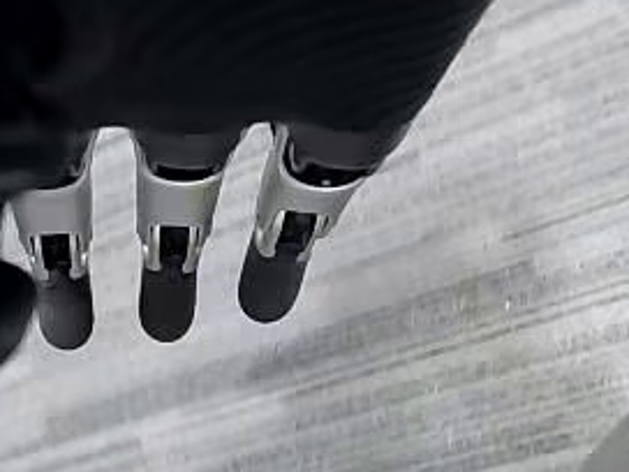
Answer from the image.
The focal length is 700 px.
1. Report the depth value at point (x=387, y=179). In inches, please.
Point (x=387, y=179) sits about 25.3 in away.
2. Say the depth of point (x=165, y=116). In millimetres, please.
Around 72 mm.
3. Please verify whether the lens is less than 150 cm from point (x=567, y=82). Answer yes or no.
yes
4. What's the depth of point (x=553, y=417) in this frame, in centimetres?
Estimated at 56.8 cm.
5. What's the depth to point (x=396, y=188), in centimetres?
63.8 cm, roughly.
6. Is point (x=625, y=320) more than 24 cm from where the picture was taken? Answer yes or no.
yes
